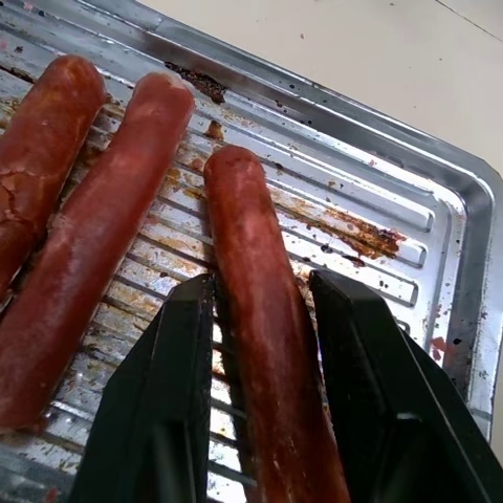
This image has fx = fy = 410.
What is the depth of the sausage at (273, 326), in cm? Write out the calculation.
Physical span ≈ 1.8 cm
Opposite edges: (234, 335), (311, 319)
Span in pixels = sqrt((311 - 234)^2 + (335 - 319)^2) = 79 px
Depth = focal length * physical span / span in pixels = 410 * 1.8 / 79 = 9.3 cm
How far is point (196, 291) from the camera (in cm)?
8.8
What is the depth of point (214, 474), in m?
0.09
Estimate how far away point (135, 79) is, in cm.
12.8
